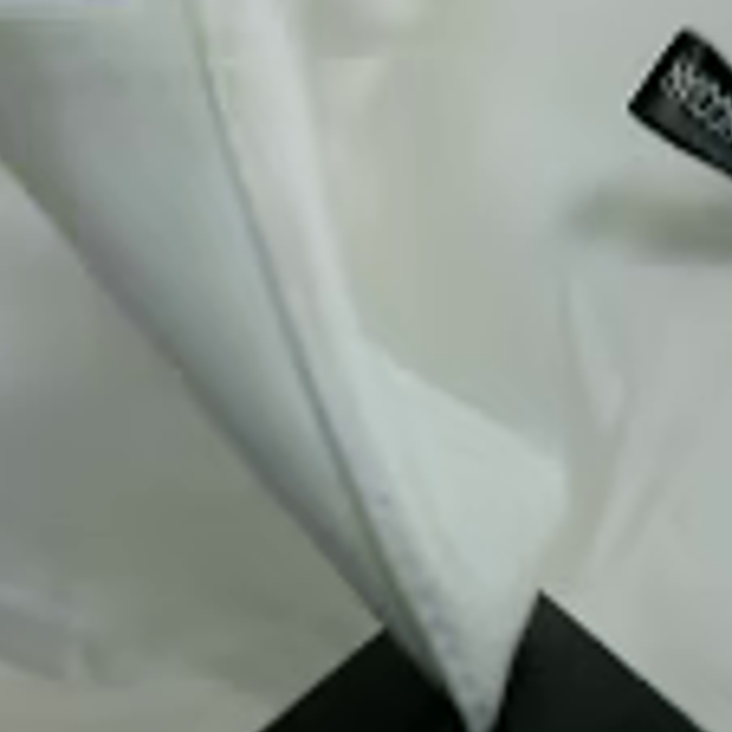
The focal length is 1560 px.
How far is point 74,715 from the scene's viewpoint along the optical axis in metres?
0.382

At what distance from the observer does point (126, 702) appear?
38.5cm

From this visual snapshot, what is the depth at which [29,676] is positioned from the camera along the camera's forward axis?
1.250ft

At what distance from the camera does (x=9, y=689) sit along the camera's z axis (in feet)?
1.246
